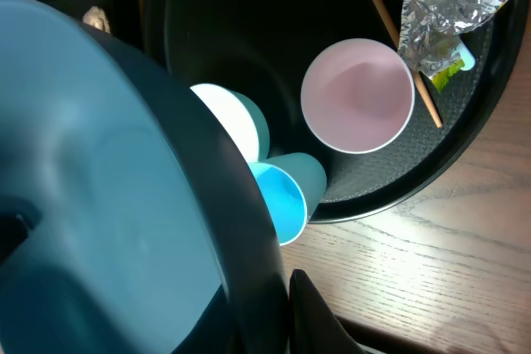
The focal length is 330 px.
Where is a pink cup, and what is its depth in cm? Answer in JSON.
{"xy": [337, 114], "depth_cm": 23.5}
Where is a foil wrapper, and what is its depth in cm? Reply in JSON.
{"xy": [435, 19], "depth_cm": 22.8}
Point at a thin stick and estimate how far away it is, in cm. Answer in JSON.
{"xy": [426, 95], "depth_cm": 26.7}
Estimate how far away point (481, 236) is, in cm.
28.6
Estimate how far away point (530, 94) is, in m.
0.242
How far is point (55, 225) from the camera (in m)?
0.186
